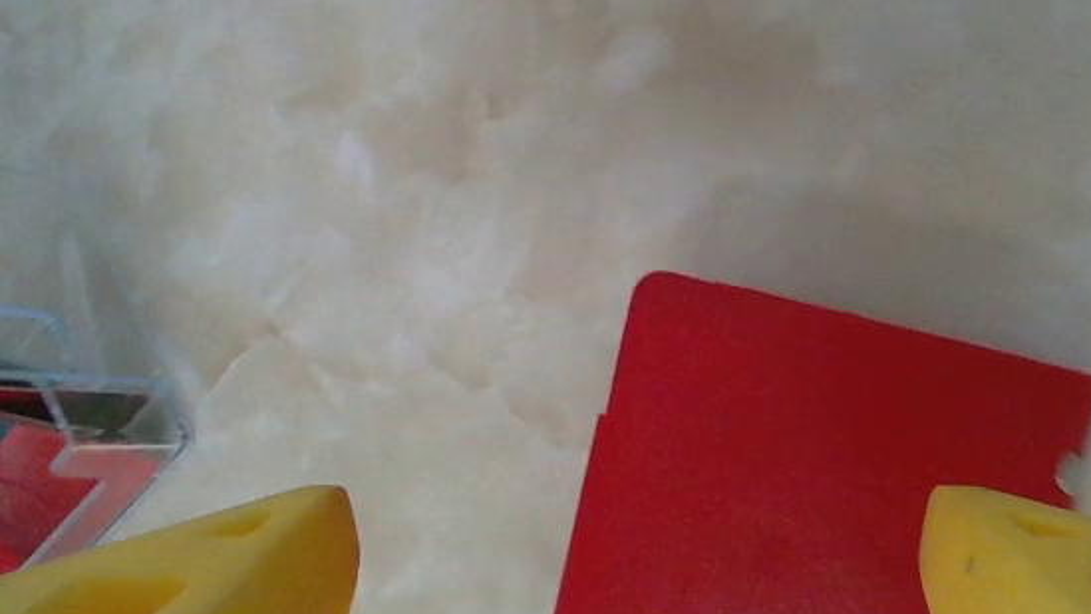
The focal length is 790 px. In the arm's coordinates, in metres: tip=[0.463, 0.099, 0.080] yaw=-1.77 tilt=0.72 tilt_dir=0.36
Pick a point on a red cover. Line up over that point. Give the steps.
Red cover: pixel (779, 436)
Where the gripper would land: (753, 469)
Error right in the image ≈ 0.005 m
Error up in the image ≈ 0.006 m
Image right, in the arm's axes = (cos(yaw), sin(yaw)) = (cos(-1.77), sin(-1.77)) = (-0.198, -0.980)
Image up, in the arm's axes = (-sin(yaw), cos(yaw)) = (0.980, -0.198)
Move = error right × image right + error up × image up = 0.005 × (-0.198, -0.980) + 0.006 × (0.980, -0.198) = (0.005, -0.006) m
Target = tip + move = (0.463, 0.099) + (0.005, -0.006) = (0.468, 0.093) m
Length of the move = √(0.005² + (-0.006)²) = 0.008 m
Already lined up (within 0.02 m)? 0.008 < 0.02, so yes
